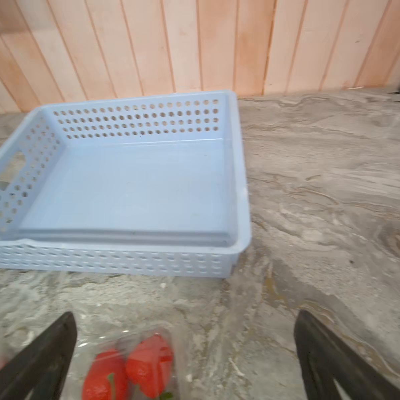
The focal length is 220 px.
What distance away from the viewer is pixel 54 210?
0.356m

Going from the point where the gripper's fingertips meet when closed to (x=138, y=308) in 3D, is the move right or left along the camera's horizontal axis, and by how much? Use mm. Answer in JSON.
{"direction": "left", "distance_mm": 68}

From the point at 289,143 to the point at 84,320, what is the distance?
1.287ft

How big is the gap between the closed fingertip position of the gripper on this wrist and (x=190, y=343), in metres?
0.167

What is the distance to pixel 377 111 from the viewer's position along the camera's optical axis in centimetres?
42.5

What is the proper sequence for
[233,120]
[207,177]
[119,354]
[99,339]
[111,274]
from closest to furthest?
[119,354]
[99,339]
[111,274]
[233,120]
[207,177]

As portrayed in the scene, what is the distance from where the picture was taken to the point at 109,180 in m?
0.385

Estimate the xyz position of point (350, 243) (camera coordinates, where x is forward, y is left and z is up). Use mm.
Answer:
(282, -181, -48)

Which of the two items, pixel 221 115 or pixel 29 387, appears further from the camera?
pixel 221 115

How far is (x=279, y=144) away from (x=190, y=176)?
16.5 cm

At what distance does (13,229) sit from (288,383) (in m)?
0.402

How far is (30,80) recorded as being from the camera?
1.700 feet

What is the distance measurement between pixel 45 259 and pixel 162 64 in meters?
0.419

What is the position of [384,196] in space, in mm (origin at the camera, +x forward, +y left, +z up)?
(317, -247, 5)

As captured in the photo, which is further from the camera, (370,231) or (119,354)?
(370,231)

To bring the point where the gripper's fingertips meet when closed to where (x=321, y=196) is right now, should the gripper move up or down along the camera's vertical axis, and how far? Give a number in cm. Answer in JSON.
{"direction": "up", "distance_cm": 5.5}

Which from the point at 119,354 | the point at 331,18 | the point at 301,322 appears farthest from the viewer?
the point at 331,18

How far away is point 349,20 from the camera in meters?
0.409

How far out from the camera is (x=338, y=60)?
0.454 meters

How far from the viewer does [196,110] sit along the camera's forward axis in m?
0.375

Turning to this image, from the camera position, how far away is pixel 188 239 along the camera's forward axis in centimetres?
30.5

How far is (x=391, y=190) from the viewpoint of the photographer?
0.321 m

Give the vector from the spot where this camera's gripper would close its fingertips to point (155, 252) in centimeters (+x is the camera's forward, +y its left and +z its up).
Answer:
(12.8, 4.0, 0.0)

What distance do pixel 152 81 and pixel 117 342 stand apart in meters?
0.478

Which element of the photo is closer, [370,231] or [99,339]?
[99,339]

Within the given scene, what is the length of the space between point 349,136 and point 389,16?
20.6 cm

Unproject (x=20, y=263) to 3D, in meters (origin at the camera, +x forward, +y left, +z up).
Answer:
(0.276, 0.231, -0.077)
